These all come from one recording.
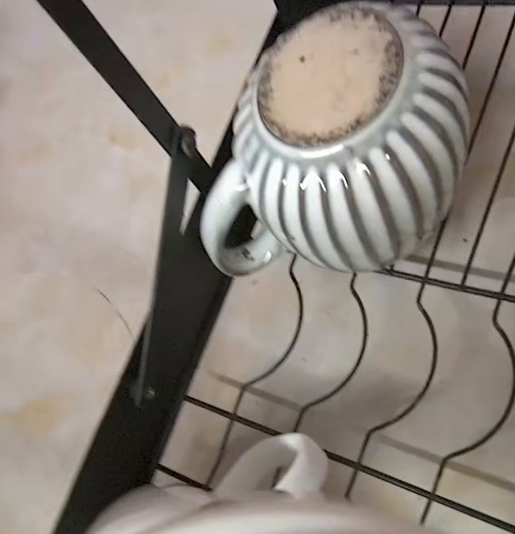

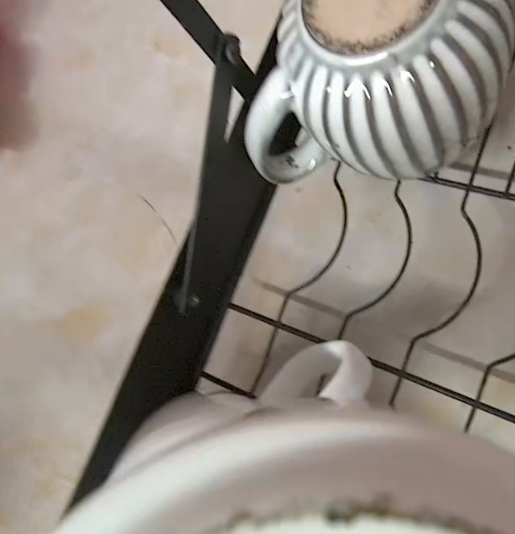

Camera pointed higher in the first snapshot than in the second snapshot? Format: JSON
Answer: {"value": "yes"}
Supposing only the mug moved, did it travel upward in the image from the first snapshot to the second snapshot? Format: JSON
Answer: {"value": "yes"}
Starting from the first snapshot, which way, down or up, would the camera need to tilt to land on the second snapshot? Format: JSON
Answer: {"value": "down"}
